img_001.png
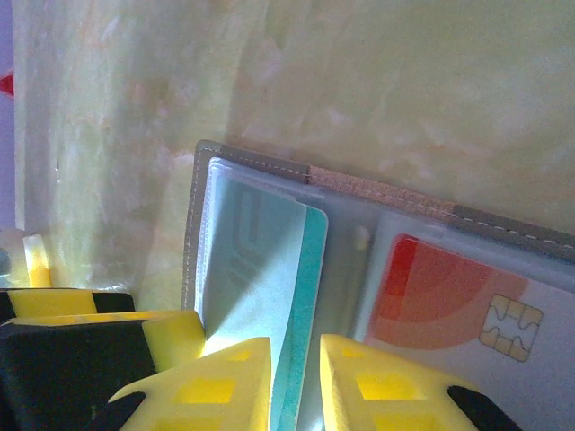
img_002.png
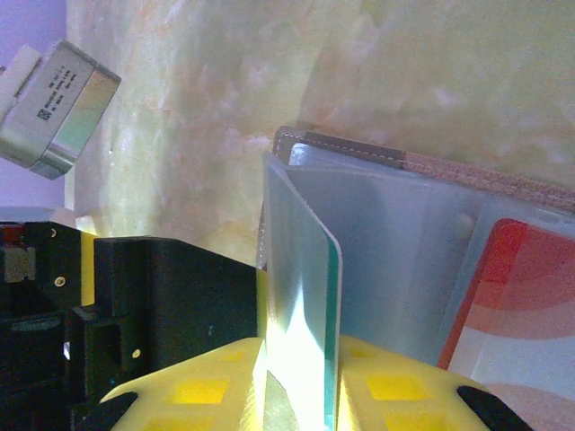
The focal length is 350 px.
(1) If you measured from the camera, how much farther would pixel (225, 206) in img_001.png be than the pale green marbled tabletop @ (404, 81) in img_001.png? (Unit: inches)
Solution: 1.5 inches
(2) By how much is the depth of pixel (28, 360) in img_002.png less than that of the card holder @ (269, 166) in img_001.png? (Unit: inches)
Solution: 1.3 inches
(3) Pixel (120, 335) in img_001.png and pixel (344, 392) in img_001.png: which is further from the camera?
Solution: Pixel (120, 335) in img_001.png
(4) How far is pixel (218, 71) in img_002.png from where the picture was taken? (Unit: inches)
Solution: 7.2 inches
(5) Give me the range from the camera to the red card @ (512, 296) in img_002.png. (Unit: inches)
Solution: 3.1 inches
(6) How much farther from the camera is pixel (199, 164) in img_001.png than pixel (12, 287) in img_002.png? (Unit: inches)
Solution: 2.4 inches
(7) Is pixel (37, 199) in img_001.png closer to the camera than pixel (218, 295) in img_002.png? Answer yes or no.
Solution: No
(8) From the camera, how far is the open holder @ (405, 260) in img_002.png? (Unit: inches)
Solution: 4.0 inches
